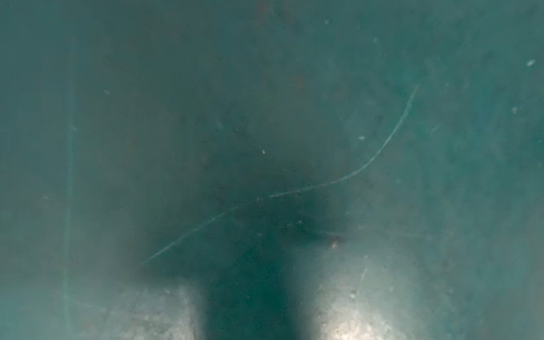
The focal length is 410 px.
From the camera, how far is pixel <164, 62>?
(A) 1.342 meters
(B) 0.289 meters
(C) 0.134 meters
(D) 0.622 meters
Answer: C
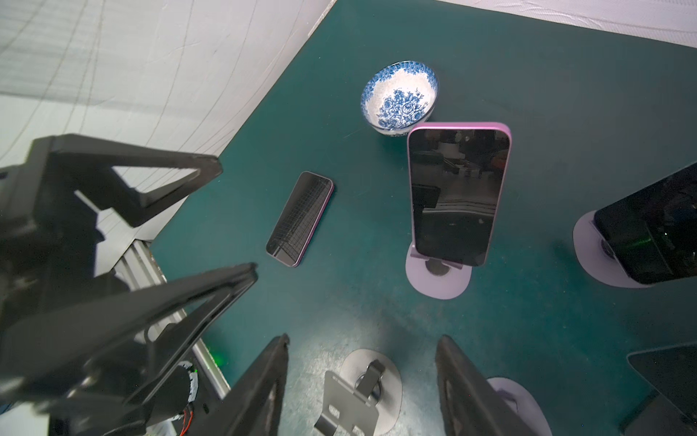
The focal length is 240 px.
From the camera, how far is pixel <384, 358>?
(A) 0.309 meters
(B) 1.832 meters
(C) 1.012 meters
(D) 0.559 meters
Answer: A
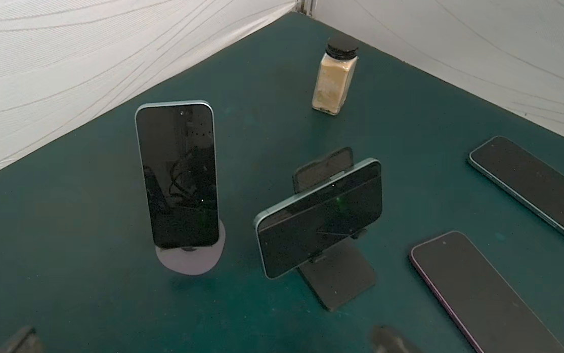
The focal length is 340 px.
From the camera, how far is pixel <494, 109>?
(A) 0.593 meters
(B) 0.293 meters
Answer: A
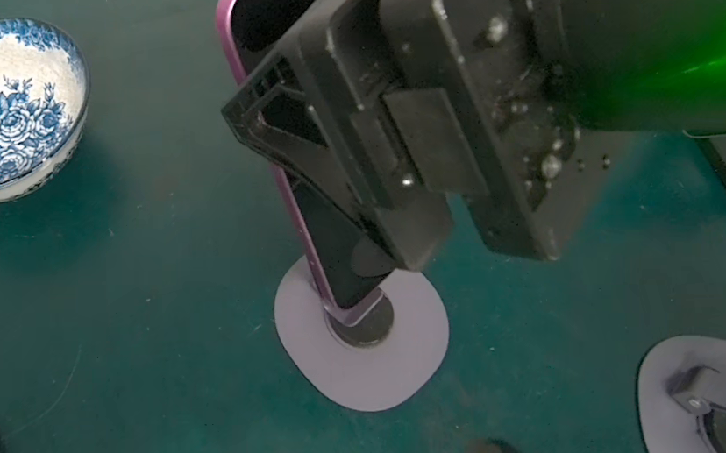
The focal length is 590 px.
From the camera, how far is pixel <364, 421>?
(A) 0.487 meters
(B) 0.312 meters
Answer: B
